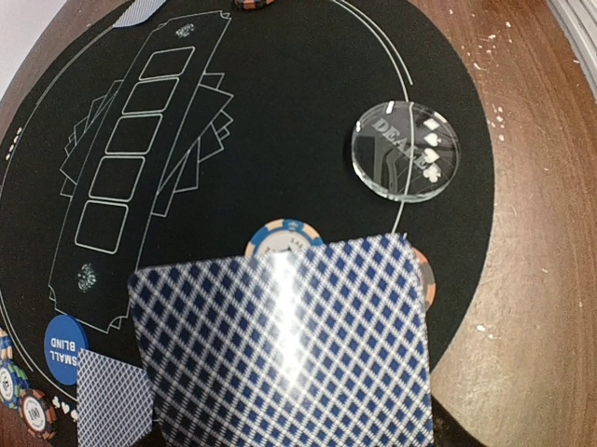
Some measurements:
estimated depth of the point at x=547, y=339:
5.1 in
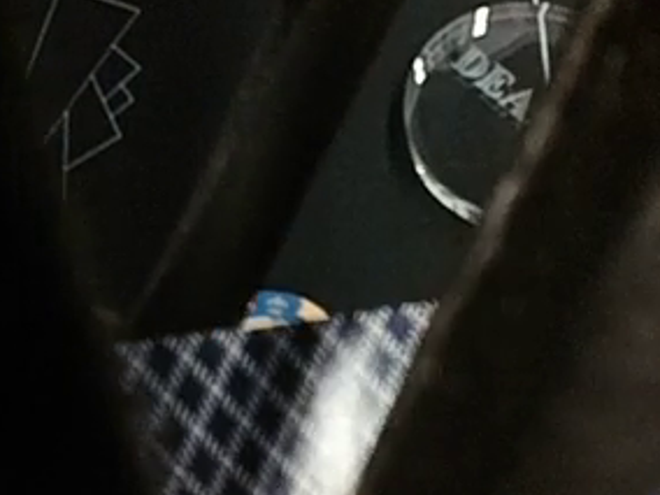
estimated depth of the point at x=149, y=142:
8.0 in
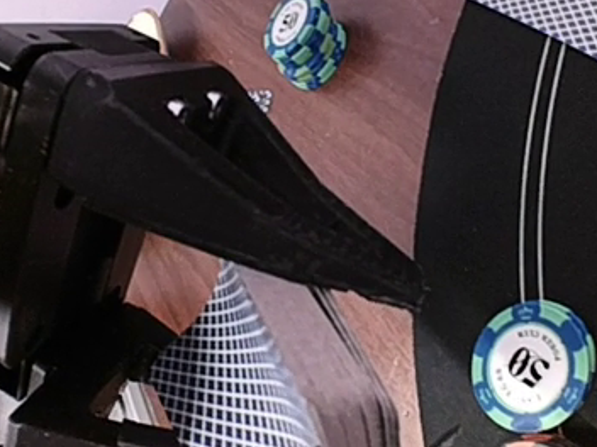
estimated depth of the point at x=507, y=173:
7.3 in
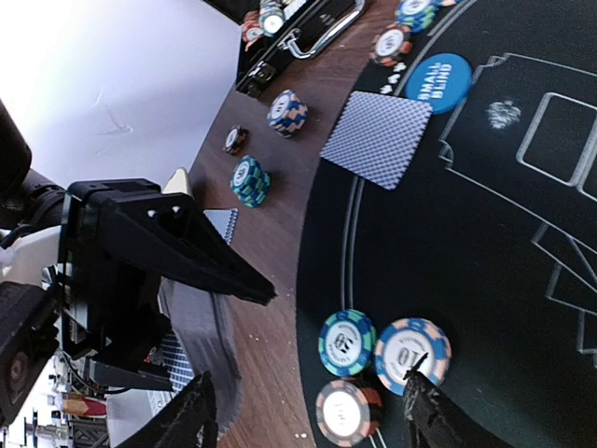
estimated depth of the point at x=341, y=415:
6.0 in
